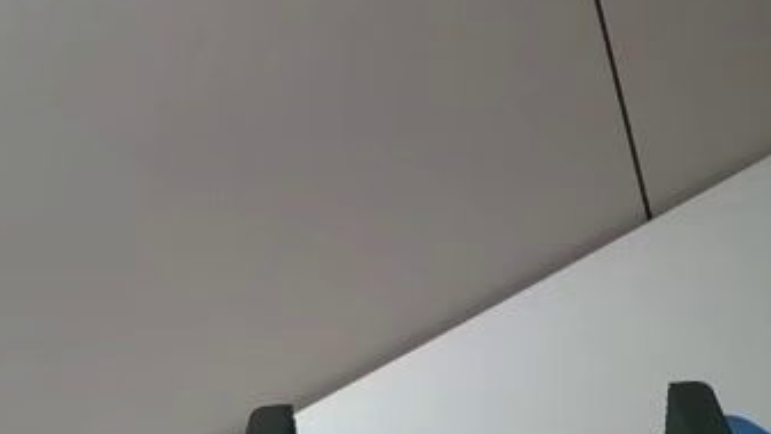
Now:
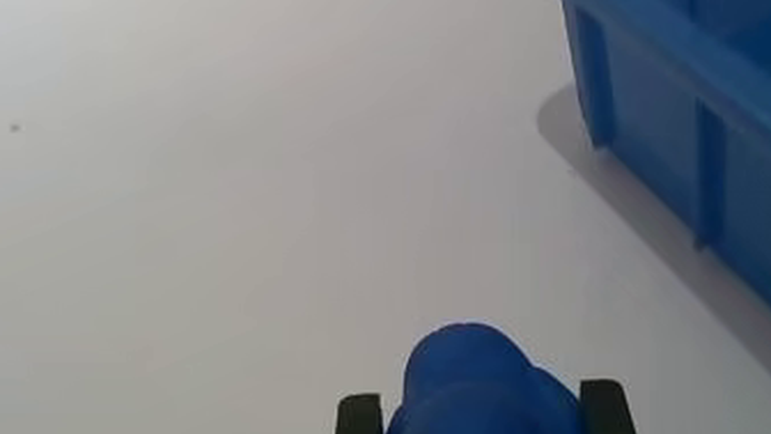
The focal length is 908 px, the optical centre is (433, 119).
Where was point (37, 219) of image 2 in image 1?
out of view
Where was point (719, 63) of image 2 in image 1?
out of view
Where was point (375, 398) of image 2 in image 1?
out of view
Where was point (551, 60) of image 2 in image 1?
out of view
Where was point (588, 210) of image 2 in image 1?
out of view
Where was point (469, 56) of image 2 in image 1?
out of view
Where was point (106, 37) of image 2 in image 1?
out of view
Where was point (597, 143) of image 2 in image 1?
out of view
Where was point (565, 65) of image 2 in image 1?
out of view
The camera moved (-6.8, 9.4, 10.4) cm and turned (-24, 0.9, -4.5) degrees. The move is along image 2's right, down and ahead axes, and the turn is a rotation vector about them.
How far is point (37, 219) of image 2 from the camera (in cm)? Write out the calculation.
In image 1: out of view, so can't triangulate
Depth ~ 28.3 cm
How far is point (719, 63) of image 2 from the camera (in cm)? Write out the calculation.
In image 1: out of view, so can't triangulate
Depth ~ 16.4 cm
